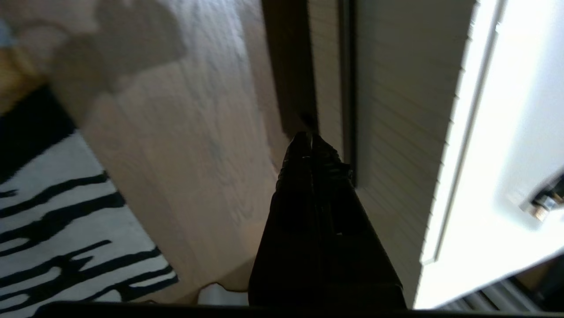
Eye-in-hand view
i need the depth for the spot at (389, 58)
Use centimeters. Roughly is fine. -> Around 28 centimeters.
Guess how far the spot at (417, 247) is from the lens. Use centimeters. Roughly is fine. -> Around 33 centimeters.
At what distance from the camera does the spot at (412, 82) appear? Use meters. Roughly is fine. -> Around 0.25 meters.
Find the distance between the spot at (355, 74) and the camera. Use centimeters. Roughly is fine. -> Around 35 centimeters.
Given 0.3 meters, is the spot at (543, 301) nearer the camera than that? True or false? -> False.
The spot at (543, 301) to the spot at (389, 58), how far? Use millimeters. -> Around 693 millimeters.
